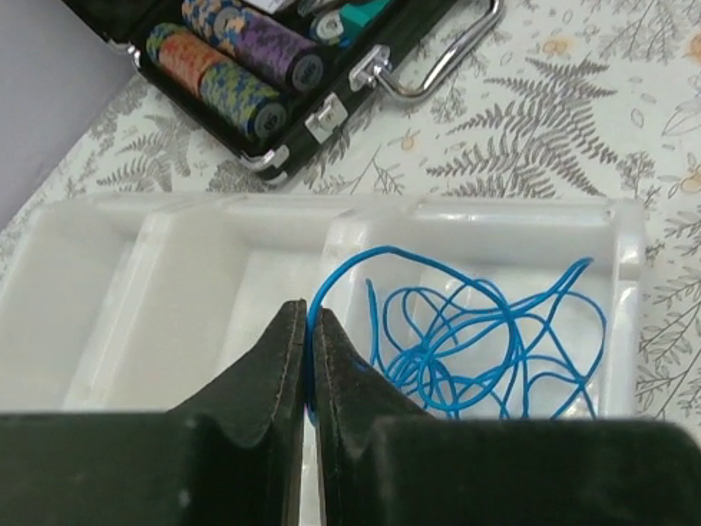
What depth does the camera see point x=115, y=364 at? (Unit: centimeters) Reply in plain English.

In camera coordinates, point x=115, y=364 has a depth of 28.4 centimetres.

Distance of point x=138, y=244 from the lens? (Unit: centimeters) Reply in plain English.

Measured from the camera, point x=138, y=244 is 31.3 centimetres away.

Point x=214, y=165 — depth? (Unit: centimeters) Reply in plain English.

The camera sees point x=214, y=165 at a depth of 43.0 centimetres.

Estimate the distance from the camera to point x=36, y=82. (Unit: centimeters) Reply in plain English.

Point x=36, y=82 has a depth from the camera of 47.9 centimetres.

Could you figure out which of point x=80, y=191 and point x=253, y=356 is farther away? Reply in plain English.

Ranking point x=80, y=191 and point x=253, y=356 by depth, the farther comes out as point x=80, y=191.

Point x=214, y=165 to point x=36, y=82, how far? (Unit: centimeters) Reply in plain English.

A string stretched from point x=214, y=165 to point x=36, y=82 would measure 20.0 centimetres.

Need depth of point x=320, y=192 from the camera. (Unit: centimeters) Reply in plain English.

The distance between the lens and point x=320, y=192 is 37.9 centimetres.

